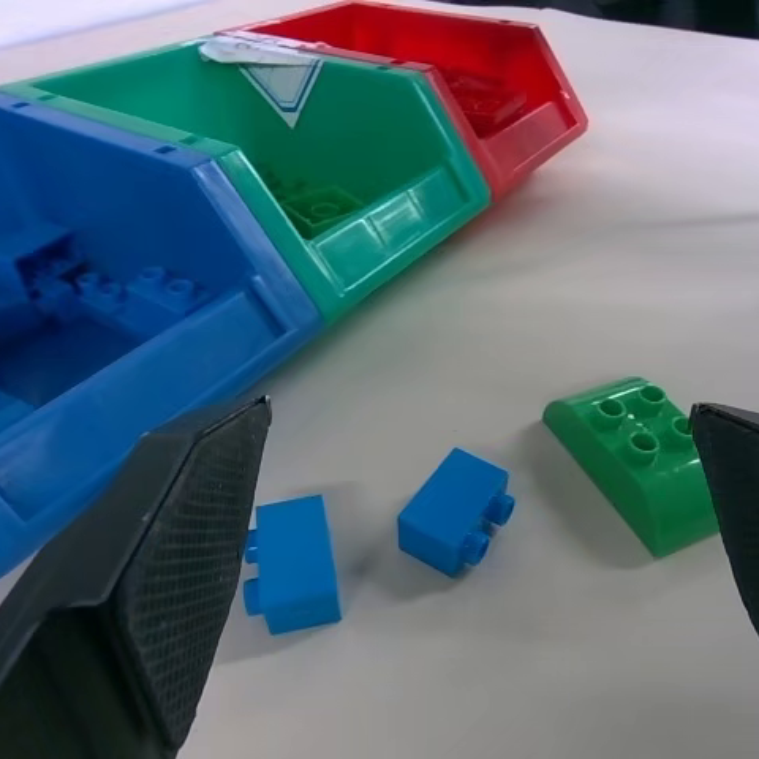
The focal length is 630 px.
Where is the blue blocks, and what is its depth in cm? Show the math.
Pixel: (291, 562)
Edge pixels: (278, 502), (296, 630)
Size in pixels = sqrt((296 - 278)^2 + (630 - 502)^2) = 129 px
Actual size ≈ 3.5 cm
Depth = focal length * actual size / size in pixels = 630 * 3.5 / 129 = 17.1 cm
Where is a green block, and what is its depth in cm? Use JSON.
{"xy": [639, 459], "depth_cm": 18.6}
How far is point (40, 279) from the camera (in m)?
0.253
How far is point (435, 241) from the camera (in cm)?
27.0
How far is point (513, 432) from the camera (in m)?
0.216
